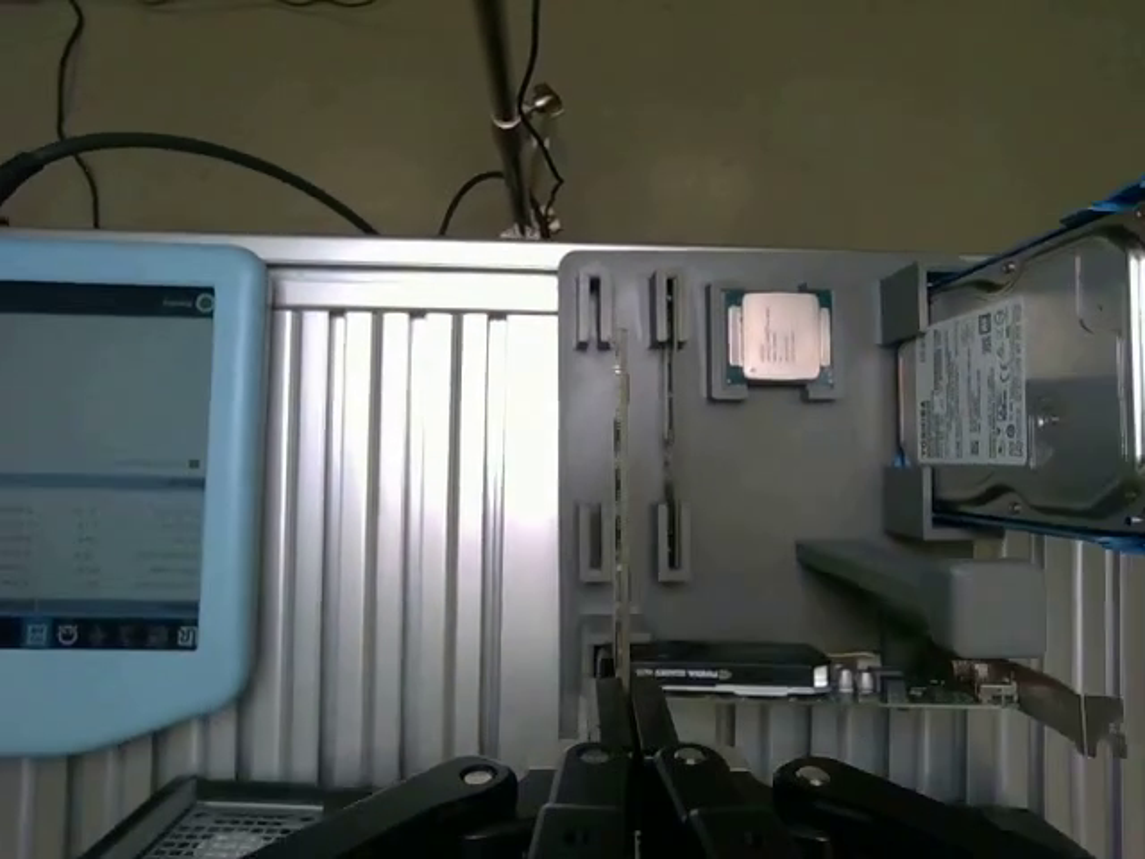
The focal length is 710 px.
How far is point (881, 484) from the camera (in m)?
0.35
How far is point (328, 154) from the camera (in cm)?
119.8
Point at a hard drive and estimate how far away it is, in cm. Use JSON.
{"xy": [1024, 374], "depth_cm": 25.5}
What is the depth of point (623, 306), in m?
0.35
